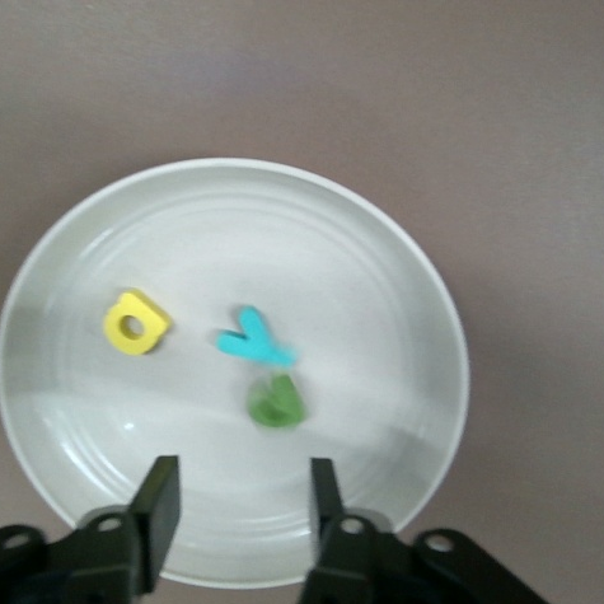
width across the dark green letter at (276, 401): 2.5 cm
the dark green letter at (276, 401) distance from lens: 22.9 cm
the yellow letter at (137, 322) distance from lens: 22.0 cm
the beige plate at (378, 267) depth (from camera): 20.3 cm
